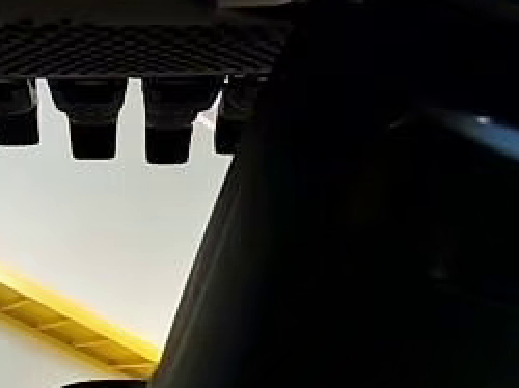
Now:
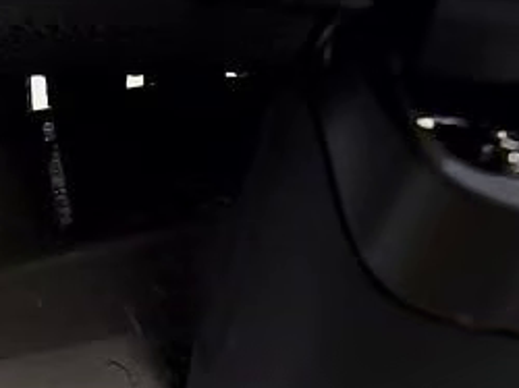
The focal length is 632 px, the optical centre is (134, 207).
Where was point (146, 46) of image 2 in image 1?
on the gripper
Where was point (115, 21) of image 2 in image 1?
on the gripper
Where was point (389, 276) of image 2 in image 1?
on the gripper
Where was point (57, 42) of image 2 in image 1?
on the gripper
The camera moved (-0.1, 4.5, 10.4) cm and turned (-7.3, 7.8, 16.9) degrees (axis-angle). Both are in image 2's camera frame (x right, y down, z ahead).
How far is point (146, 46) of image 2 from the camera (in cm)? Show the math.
In image 1: it moves with the camera, so can't triangulate
Estimated depth ~ 6.6 cm
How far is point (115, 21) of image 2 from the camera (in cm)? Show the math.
In image 1: it moves with the camera, so can't triangulate
Estimated depth ~ 6.0 cm
